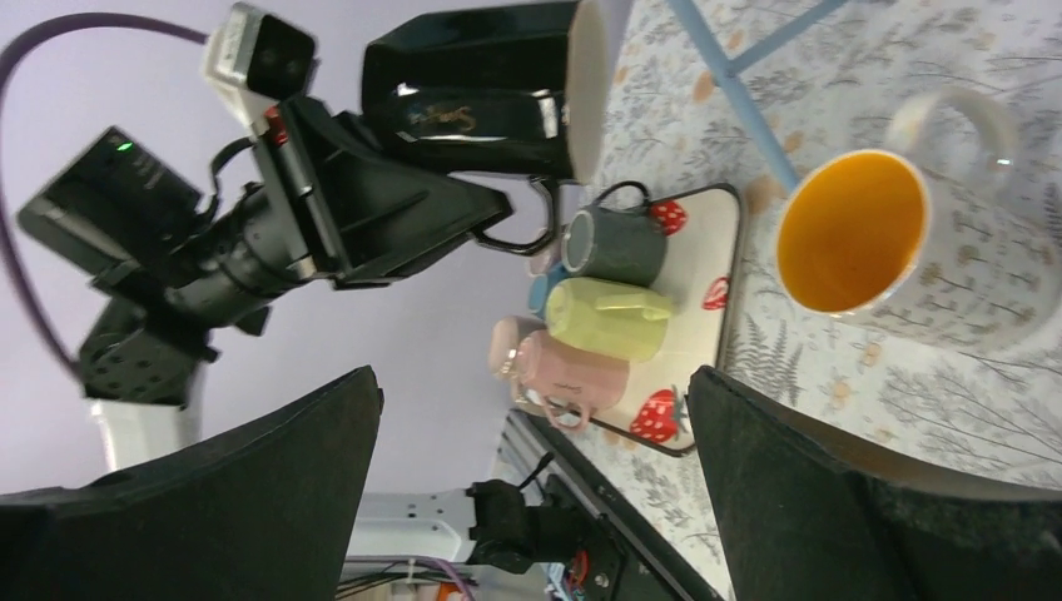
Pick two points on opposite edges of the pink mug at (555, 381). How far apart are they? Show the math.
Physical size ≈ 12.6 cm
Edges: (515, 366), (616, 404)
Size in the image = √((616 - 515)² + (404 - 366)²) = 108 px
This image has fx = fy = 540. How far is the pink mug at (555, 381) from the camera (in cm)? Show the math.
Distance = focal length × physical size / size in the image = 540 × 12.6 / 108 = 63.0 cm
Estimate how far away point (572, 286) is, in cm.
56.0
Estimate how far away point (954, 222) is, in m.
0.24
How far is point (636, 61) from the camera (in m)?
0.76
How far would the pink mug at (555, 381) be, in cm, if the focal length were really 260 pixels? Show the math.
Distance = focal length × physical size / size in the image = 260 × 12.6 / 108 = 30.3 cm
